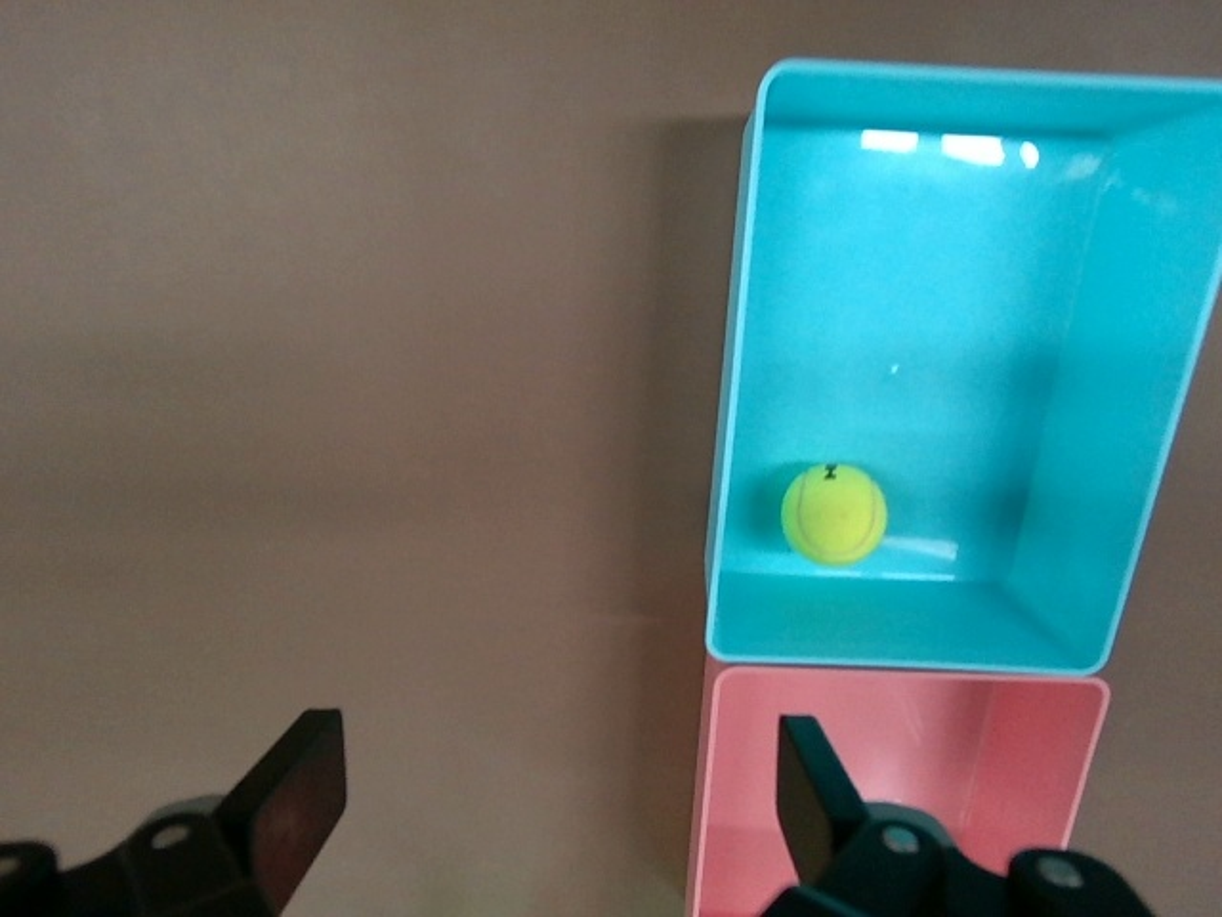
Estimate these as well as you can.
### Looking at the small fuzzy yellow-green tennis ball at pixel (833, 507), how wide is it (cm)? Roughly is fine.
6 cm

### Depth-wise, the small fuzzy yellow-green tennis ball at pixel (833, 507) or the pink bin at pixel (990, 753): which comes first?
the small fuzzy yellow-green tennis ball

